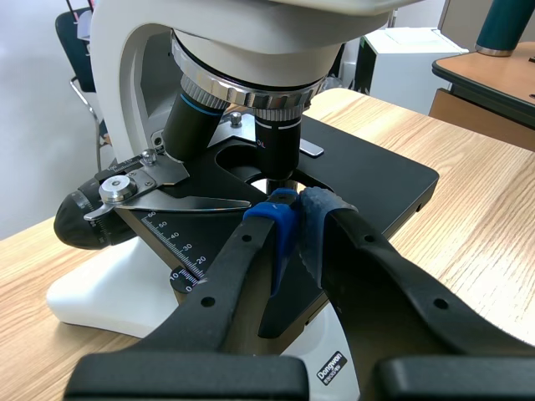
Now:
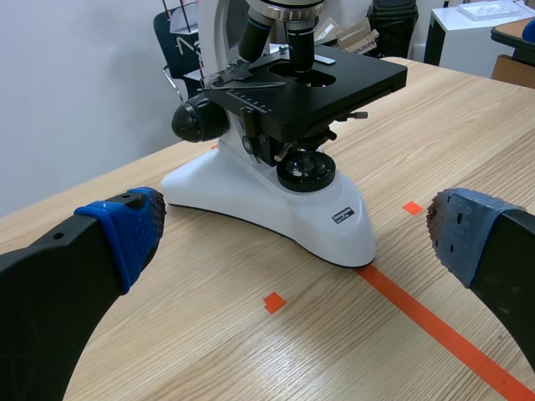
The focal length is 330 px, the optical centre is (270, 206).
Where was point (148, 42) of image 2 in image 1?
[50, 46]
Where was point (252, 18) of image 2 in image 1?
[190, 96]
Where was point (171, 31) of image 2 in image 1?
[79, 36]
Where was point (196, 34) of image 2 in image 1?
hidden
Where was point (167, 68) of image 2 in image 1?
[76, 79]
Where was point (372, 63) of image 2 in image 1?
[380, 160]
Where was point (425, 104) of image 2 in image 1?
hidden
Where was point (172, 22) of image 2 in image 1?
[80, 26]
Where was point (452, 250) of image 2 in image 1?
on the gripper
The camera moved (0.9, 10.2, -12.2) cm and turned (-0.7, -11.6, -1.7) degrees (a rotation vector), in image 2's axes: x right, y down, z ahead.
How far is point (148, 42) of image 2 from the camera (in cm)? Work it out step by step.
Same point in image 1: (50, 46)
Lens distortion: small
Without the rotation = (50, 46) rotated by (0.7, 11.6, 1.7) degrees = (139, 53)
Disparity in y = 53 - 42 = 11 px
Pixels from centre = 53 - 206 = -153 px
Depth = (focal length * move down - pixels from centre * move ahead) / disparity = (330 * 10.2 - (-153) * (-12.2)) / 11 = (3366 - 1866.6) / 11 = 1499.4 / 11 = 136.3 cm
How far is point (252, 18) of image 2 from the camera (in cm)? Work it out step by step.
Same point in image 1: (190, 96)
Lens distortion: small
Without the rotation = (190, 96) rotated by (0.7, 11.6, 1.7) degrees = (261, 93)
Disparity in y = 93 - 18 = 75 px
Pixels from centre = 93 - 206 = -113 px
Depth = (focal length * move down - pixels from centre * move ahead) / disparity = (330 * 10.2 - (-113) * (-12.2)) / 75 = (3366 - 1378.6) / 75 = 1987.4 / 75 = 26.5 cm
